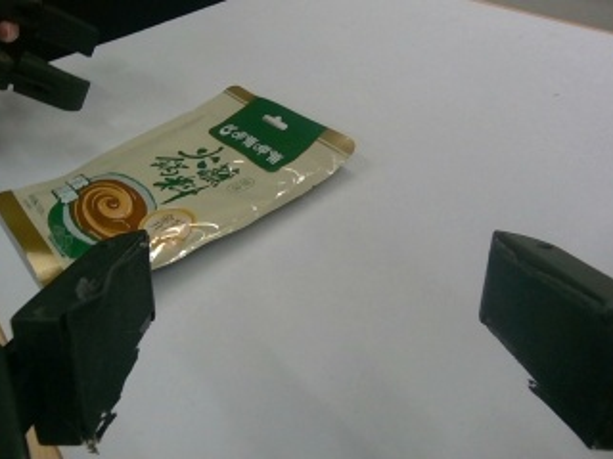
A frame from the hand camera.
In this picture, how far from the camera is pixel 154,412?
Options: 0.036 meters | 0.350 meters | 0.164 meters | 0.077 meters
0.164 meters
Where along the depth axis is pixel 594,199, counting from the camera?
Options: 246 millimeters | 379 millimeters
246 millimeters
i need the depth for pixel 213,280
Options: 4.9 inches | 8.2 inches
8.2 inches
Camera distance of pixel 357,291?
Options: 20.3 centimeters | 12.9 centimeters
20.3 centimeters
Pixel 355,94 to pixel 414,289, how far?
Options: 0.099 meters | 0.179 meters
0.179 meters
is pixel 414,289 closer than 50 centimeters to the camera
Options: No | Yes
Yes
